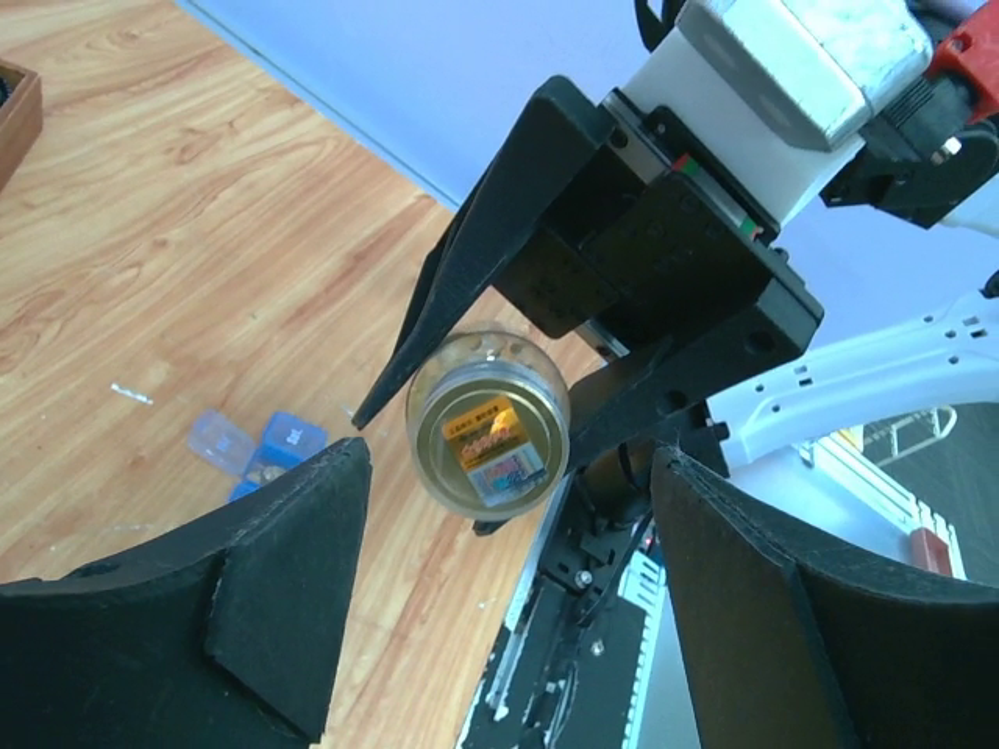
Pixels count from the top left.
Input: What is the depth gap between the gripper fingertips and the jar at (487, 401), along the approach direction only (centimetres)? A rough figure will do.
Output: 1
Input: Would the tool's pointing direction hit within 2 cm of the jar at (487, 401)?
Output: yes
